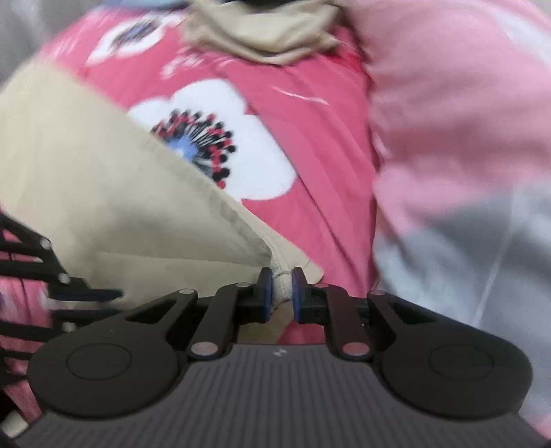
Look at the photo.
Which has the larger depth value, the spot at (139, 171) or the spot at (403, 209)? The spot at (139, 171).
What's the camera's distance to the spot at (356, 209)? ~0.221m.
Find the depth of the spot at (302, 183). ~0.229m.
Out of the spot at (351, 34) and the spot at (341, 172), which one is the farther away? The spot at (351, 34).
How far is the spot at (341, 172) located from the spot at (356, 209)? ~0.040m.
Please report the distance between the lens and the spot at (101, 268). ~0.189m.
